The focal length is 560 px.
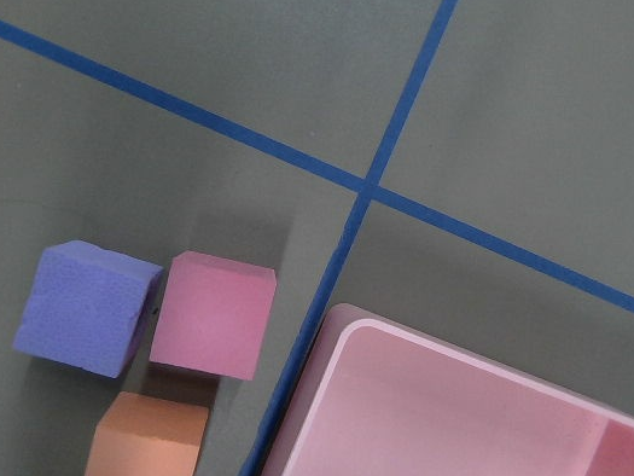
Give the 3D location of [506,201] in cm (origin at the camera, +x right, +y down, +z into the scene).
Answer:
(13.1, -2.6, 38.7)

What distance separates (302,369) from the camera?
0.381m

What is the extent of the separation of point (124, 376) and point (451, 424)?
226 millimetres

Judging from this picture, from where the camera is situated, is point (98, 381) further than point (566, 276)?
No

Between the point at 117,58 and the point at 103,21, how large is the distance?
2.4cm

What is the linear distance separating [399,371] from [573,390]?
13.1cm

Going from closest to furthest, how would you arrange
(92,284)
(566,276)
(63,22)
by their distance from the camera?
(92,284), (63,22), (566,276)

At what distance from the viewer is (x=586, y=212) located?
39.4 cm

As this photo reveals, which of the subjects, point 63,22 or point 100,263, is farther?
point 63,22

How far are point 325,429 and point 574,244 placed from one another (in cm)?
21.7

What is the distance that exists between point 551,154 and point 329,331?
202mm

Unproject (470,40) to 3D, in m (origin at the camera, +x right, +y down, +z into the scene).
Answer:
(0.103, -0.133, 0.377)

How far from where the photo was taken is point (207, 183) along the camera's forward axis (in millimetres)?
365

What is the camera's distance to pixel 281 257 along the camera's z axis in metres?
0.373

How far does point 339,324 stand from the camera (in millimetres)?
304

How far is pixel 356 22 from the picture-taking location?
36.8cm

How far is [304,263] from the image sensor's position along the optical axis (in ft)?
1.232

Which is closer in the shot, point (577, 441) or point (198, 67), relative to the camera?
point (198, 67)

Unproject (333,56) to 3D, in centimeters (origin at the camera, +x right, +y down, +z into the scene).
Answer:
(1.1, -11.9, 36.7)

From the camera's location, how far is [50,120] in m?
0.351

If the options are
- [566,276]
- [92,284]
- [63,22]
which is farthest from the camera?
[566,276]

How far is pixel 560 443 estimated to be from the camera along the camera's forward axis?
15.81 inches

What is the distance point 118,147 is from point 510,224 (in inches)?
10.54
